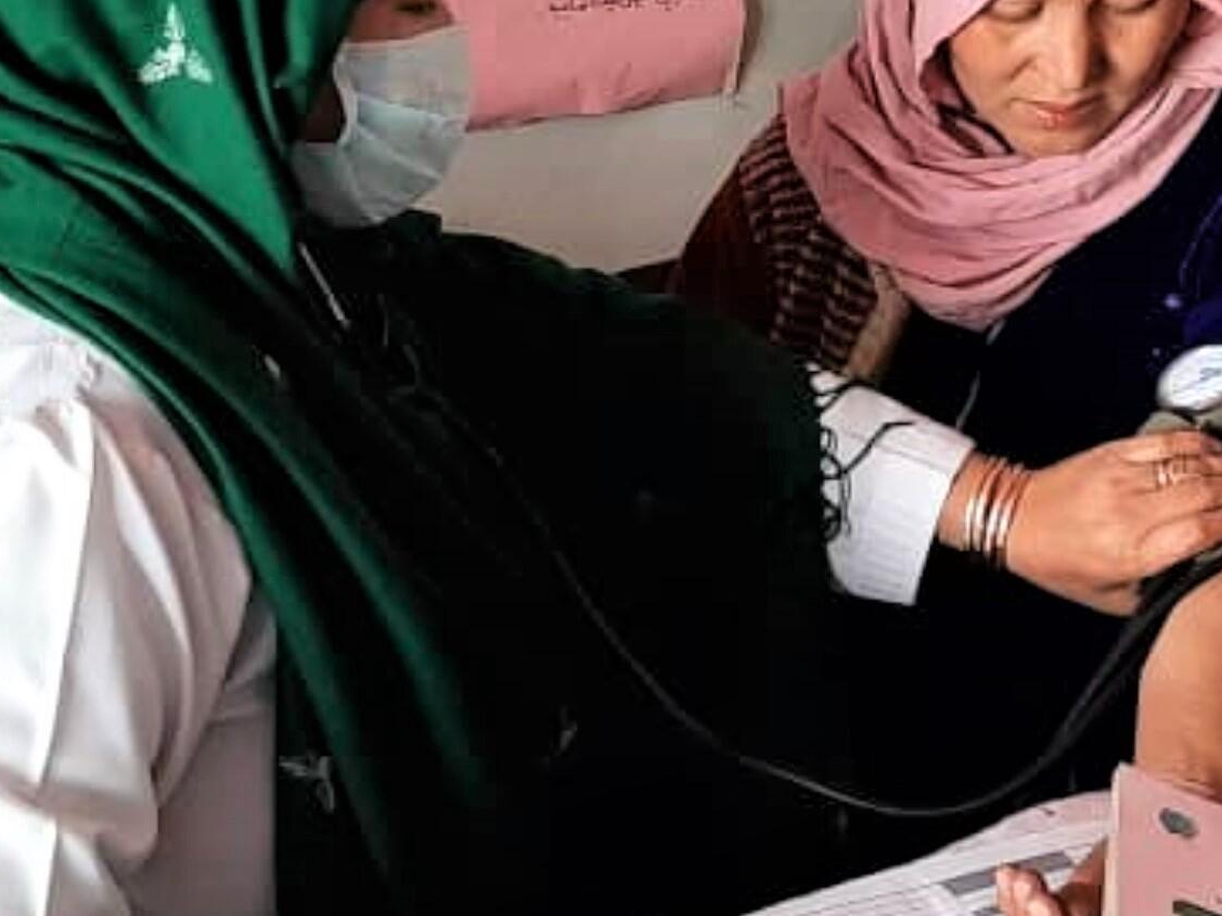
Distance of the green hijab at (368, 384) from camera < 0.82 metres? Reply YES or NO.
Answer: NO
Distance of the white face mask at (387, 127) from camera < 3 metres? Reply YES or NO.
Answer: YES
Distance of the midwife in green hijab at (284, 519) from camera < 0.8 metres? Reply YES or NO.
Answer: NO
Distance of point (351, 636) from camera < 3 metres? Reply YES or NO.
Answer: YES
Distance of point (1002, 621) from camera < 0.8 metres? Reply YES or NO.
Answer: NO
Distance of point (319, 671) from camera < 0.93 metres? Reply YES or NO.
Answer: NO
